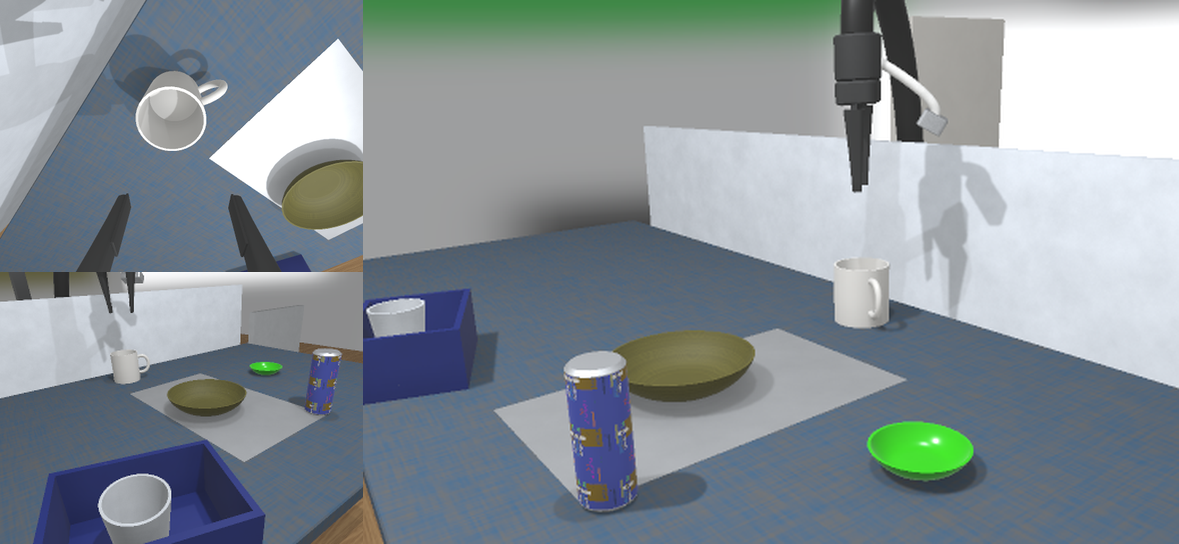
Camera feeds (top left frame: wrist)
Query: Roughly how far is the bowl @ 325,196 from the mug @ 175,110 in the actual scene? A rough figure will do.
Result: 0.38 m
Query: For this image, determine the depth of the bowl @ 325,196. A rough figure will do.
Result: 0.40 m
Query: Is the spot at pixel 120,79 or is the spot at pixel 63,9 the farther one from the camera?
Result: the spot at pixel 120,79
Query: Quick one: the spot at pixel 338,161 nearer the lens than the spot at pixel 360,21? (Y/N)
Result: N
Query: What's the 3D distance the spot at pixel 307,28 to the spot at pixel 41,64? A rough figure will do.
Result: 0.35 m
Query: Depth of the spot at pixel 307,28 from the viewer? A rough figure will do.
Result: 0.25 m
Query: What depth does the camera see the mug @ 175,110 at? A rough figure will do.
Result: 0.30 m
